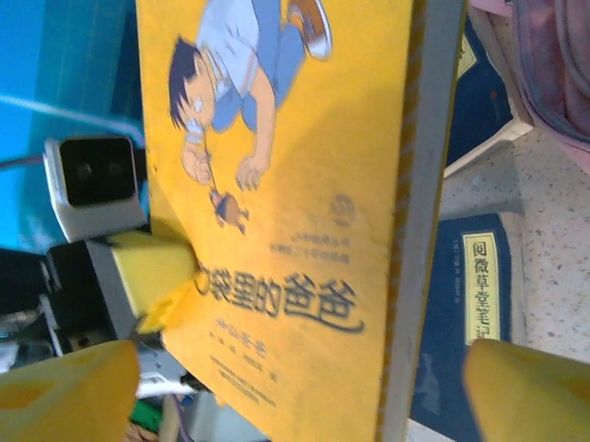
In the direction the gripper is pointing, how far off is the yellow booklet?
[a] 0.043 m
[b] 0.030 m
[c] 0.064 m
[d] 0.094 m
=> a
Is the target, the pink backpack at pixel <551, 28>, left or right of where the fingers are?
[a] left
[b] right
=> b
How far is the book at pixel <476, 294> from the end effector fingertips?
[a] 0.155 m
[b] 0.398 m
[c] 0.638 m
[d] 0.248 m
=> d
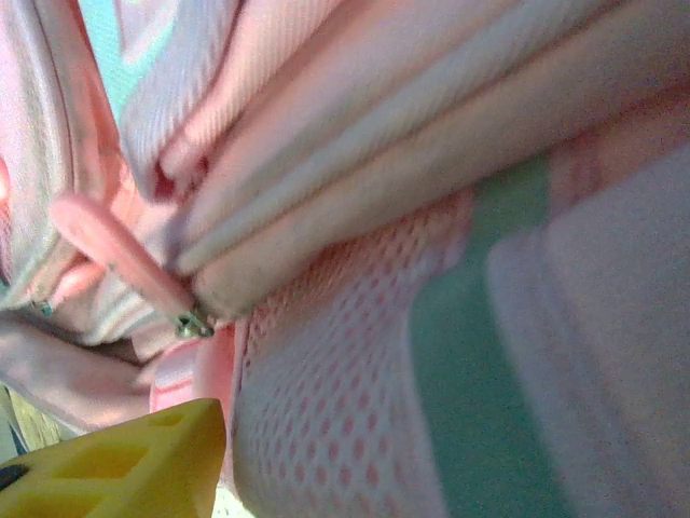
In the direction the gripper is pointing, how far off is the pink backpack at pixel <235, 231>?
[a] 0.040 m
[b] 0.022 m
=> b
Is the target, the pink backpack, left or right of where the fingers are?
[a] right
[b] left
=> b
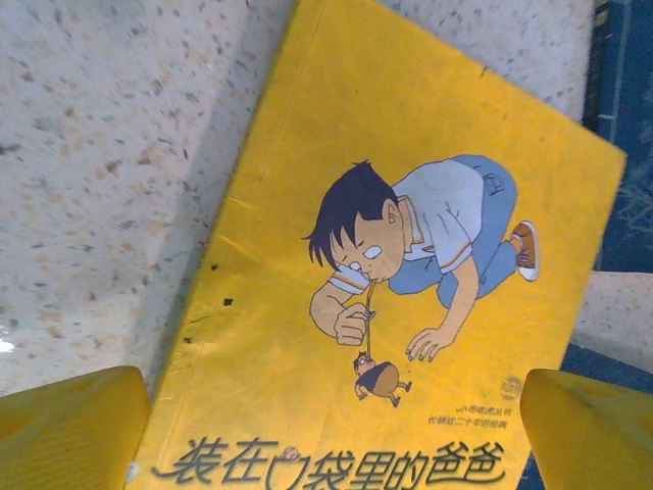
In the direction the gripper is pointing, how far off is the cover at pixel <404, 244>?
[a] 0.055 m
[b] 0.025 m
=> a
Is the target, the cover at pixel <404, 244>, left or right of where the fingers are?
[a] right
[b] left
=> a
